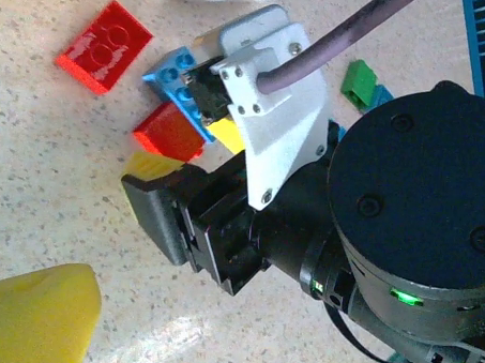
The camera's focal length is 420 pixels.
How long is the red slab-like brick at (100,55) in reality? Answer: ~5.0 centimeters
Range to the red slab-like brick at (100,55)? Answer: ~24.3 centimeters
